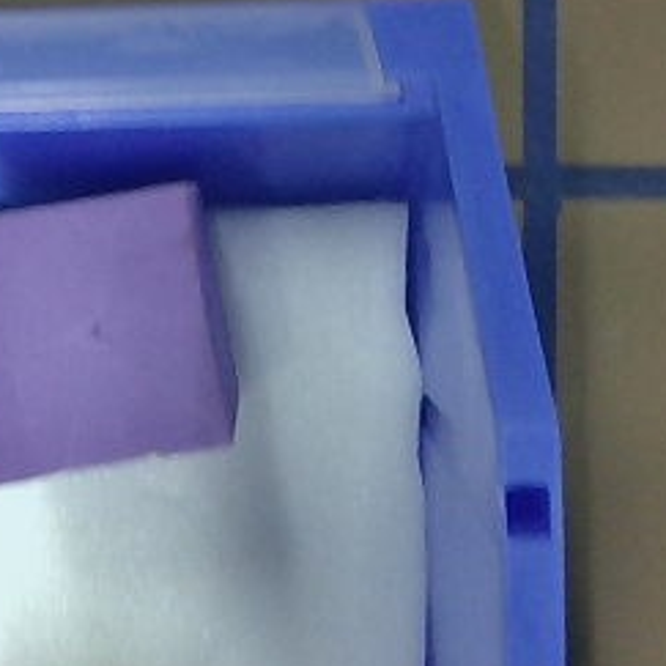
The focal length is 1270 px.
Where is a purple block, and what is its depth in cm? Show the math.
Position in the image: (83, 327)
Opposite edges: (66, 204), (110, 460)
Size in the image = √((110 - 66)² + (460 - 204)²) = 260 px
Actual size ≈ 6.0 cm
Distance = focal length × actual size / size in the image = 1270 × 6.0 / 260 = 29.3 cm
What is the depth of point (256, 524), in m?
0.324
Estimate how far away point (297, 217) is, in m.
0.321
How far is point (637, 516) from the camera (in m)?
0.344
